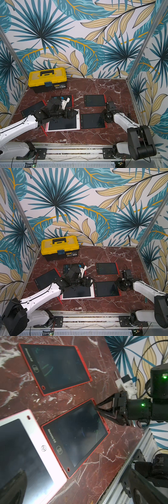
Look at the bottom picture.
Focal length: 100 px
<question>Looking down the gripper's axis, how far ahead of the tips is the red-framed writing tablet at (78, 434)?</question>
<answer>approximately 18.7 centimeters</answer>
